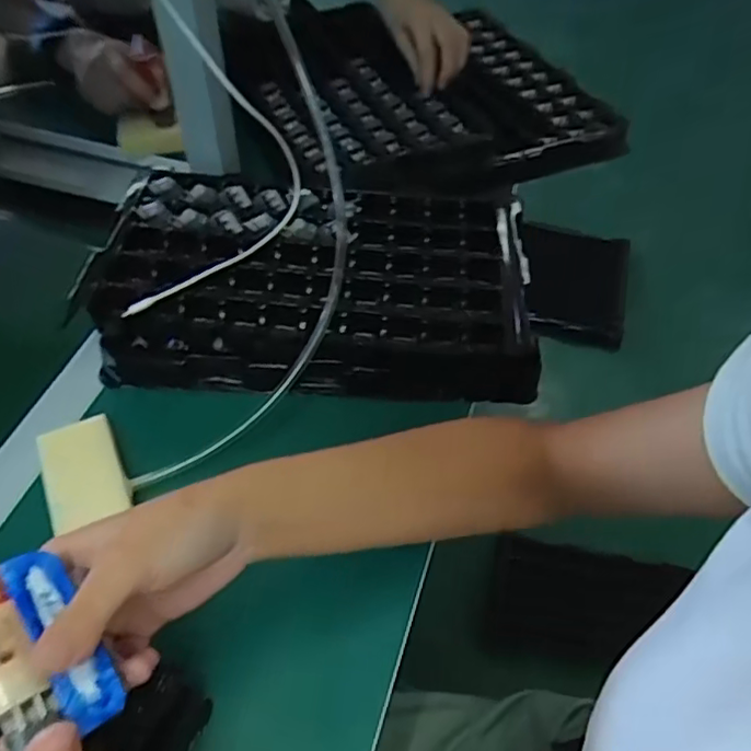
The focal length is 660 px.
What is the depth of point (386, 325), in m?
0.546
